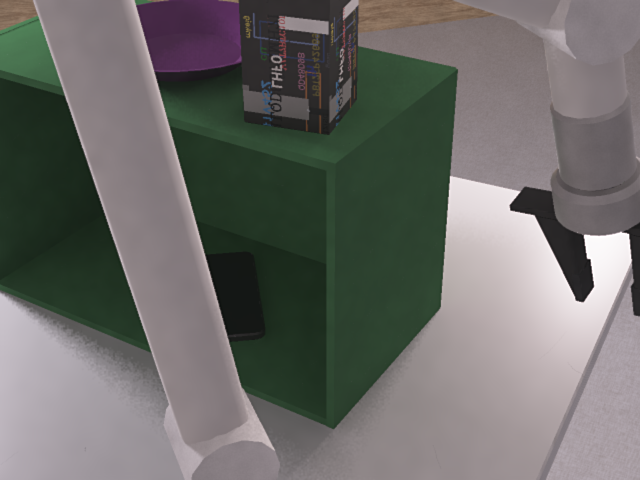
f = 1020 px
depth of pixel (239, 143) Answer: 0.764m.
Pixel (494, 50) is how far from the camera? Answer: 3.729m.
Please determine whether pixel (280, 441) is closer to the camera than pixel (475, 93). (Y/N) Answer: Y.
How far is pixel (280, 441) located from pixel (259, 157)? Answer: 0.320m.
Give me the depth of pixel (259, 157). Answer: 1.039m.
Would you say pixel (314, 208) sits under 0.5m away from the camera? (Y/N) Answer: N.
What's the depth of pixel (319, 195) in this frame? Answer: 1.019m.
